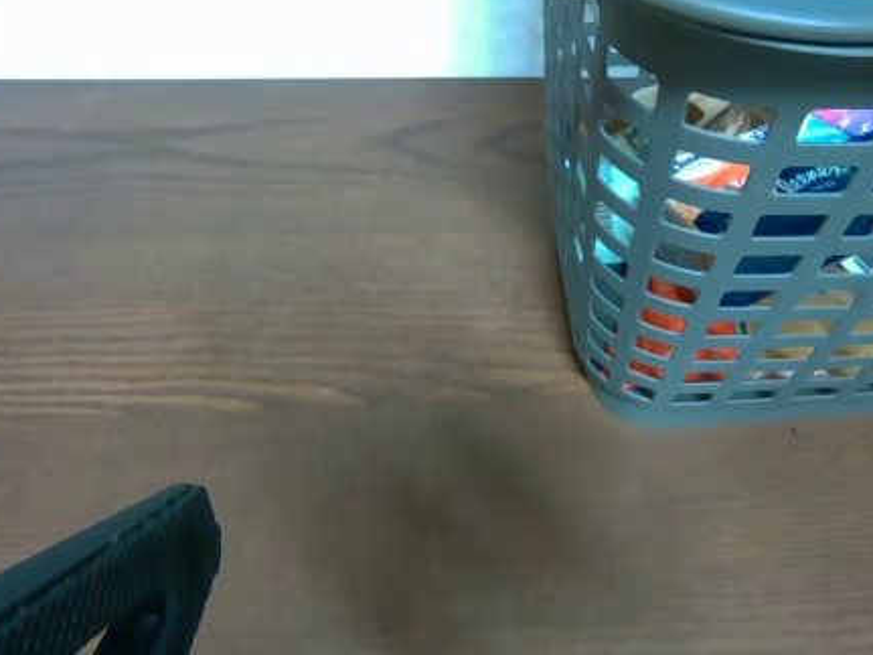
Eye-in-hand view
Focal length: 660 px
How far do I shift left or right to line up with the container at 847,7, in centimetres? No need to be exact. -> right 8 cm
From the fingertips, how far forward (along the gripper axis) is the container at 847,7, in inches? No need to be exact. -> ~4 in
